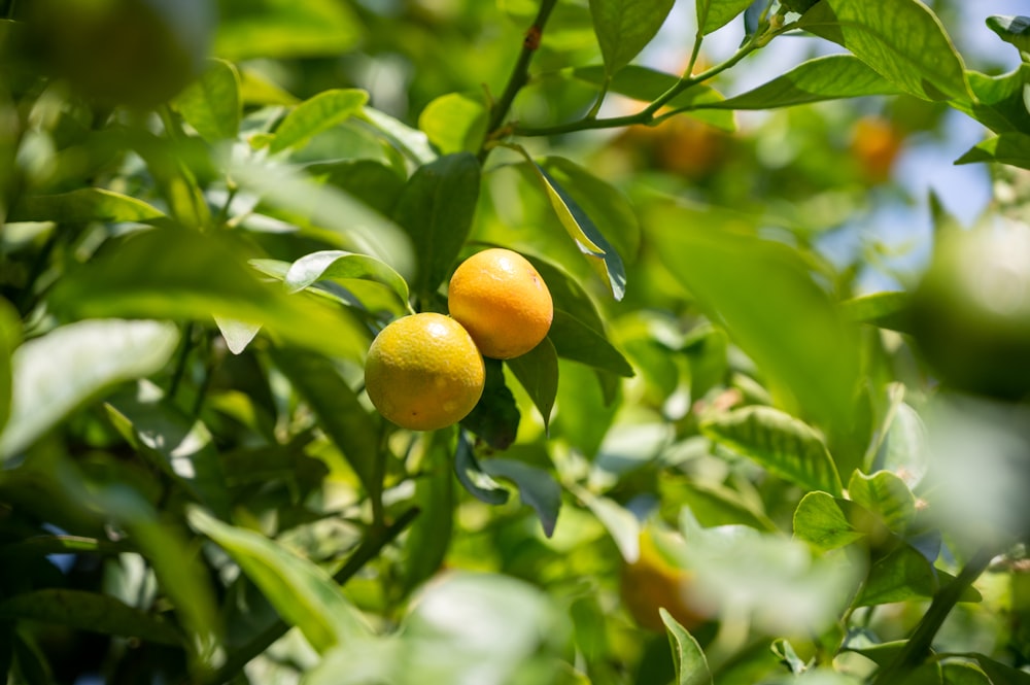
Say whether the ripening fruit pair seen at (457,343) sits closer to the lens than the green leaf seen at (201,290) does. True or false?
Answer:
False
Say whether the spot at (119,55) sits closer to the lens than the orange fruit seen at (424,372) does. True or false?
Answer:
True
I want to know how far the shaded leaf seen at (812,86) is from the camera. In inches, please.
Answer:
20.9
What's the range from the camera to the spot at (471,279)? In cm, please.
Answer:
48.1
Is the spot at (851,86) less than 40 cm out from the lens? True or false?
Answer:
False
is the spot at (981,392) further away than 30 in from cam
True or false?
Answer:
False
